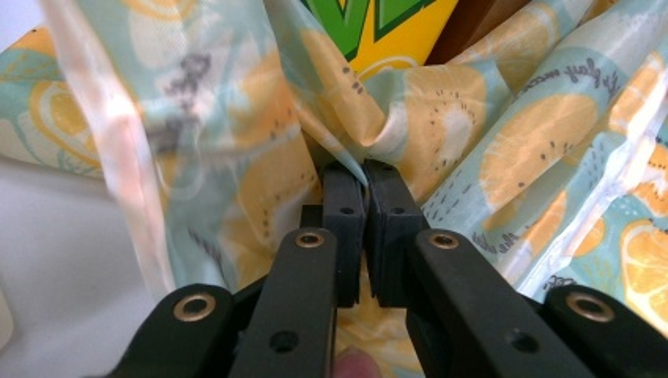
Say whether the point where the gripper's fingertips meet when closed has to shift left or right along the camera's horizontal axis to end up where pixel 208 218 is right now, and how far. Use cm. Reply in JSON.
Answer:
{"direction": "left", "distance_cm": 4.1}

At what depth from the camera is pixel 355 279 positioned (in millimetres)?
85

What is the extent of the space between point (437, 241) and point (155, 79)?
0.232ft

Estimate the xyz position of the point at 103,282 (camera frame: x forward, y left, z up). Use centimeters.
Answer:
(9.6, 6.5, -2.7)

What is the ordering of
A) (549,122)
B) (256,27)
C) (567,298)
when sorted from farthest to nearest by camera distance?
(549,122) → (256,27) → (567,298)

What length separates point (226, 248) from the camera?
0.299ft

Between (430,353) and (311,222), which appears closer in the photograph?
(430,353)

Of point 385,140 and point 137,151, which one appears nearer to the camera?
point 137,151

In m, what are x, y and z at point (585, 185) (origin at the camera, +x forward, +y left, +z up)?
(0.115, -0.085, 0.001)

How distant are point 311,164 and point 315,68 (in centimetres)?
2.7

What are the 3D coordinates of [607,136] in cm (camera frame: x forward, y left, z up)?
(11.5, -9.3, 1.8)

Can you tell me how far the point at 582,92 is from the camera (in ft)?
0.351

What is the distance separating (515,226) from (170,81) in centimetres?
10.8

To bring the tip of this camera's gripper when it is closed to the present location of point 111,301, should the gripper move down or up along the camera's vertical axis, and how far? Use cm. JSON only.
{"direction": "down", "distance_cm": 2.4}

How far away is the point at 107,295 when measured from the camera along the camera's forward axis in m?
0.095

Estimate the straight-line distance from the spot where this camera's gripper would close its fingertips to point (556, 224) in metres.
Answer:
0.065

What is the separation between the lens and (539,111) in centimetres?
10.8

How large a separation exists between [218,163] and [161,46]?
0.092 feet

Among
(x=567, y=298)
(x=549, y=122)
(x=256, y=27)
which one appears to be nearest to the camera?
(x=567, y=298)

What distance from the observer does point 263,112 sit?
3.46 inches

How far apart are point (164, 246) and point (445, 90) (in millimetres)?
90

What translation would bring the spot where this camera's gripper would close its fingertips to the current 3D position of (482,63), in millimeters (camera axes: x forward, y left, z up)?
(0, -40, 49)

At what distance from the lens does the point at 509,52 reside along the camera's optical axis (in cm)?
11.6

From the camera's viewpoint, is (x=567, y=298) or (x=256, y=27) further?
(x=256, y=27)

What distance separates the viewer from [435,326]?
6.9 centimetres

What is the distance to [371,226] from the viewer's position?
8.8 centimetres

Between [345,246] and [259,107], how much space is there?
41mm
